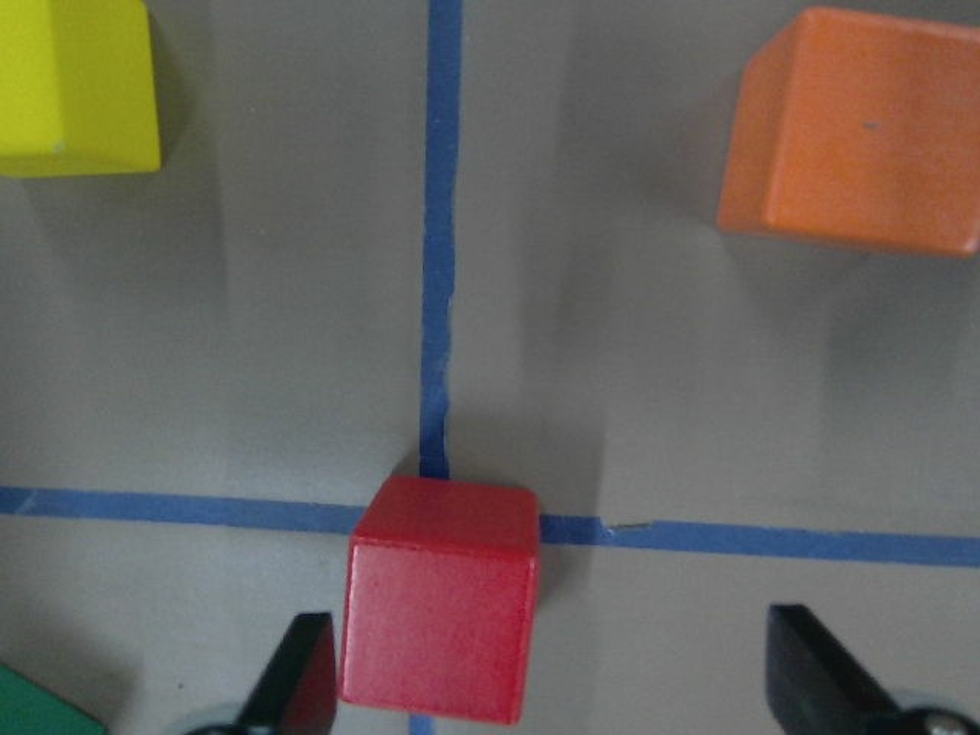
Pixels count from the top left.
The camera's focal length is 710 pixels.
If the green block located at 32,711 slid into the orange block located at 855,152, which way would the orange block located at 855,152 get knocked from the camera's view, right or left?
right
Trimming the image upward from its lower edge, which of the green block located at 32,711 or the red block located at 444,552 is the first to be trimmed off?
the green block
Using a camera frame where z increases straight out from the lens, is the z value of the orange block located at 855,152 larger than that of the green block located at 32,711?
no
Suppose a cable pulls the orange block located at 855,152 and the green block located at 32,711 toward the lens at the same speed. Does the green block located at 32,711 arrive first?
no
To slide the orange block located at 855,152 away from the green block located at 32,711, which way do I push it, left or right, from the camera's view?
right
